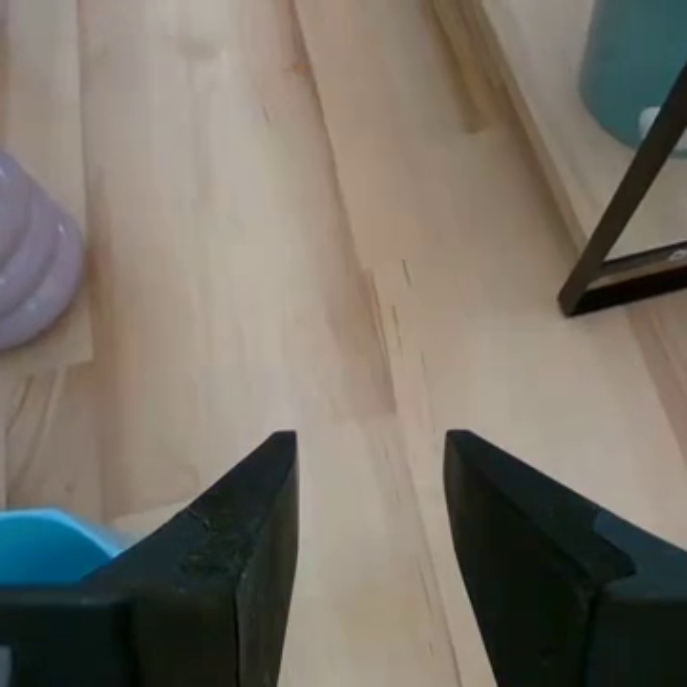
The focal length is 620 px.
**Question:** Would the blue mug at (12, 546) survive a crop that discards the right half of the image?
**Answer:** Yes

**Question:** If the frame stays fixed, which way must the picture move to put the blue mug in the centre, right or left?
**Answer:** Right

